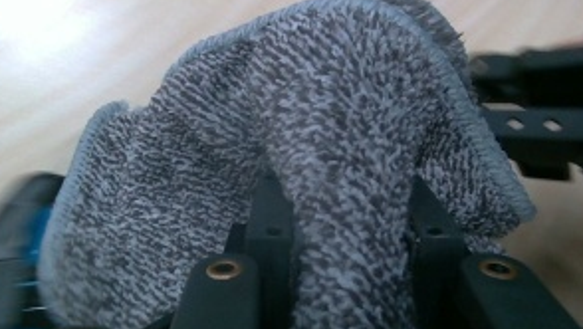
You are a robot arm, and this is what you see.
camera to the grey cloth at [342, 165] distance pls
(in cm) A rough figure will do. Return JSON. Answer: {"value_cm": 8}
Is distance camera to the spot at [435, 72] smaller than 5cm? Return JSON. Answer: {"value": false}
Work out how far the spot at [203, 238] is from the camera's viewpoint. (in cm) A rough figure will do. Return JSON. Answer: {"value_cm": 10}
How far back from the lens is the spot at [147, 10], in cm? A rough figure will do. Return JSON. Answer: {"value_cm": 22}
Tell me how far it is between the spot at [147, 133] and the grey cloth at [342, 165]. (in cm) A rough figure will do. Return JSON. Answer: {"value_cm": 5}
